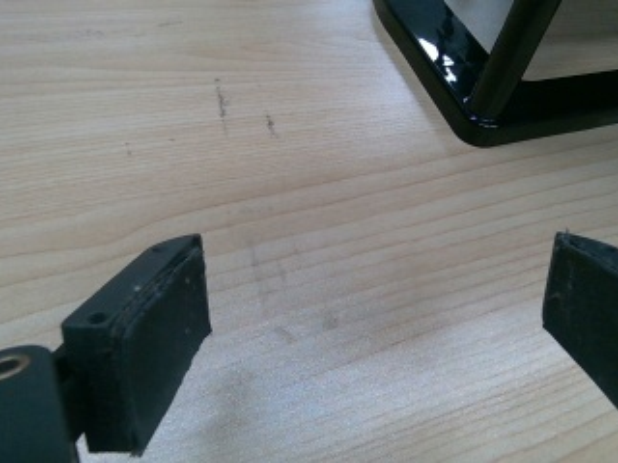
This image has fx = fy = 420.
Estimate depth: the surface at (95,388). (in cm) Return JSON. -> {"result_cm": 6.5}
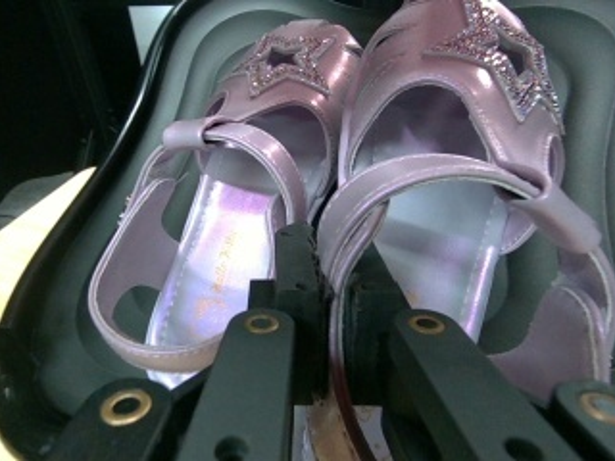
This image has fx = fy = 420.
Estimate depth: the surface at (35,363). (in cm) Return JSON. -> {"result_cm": 17.9}
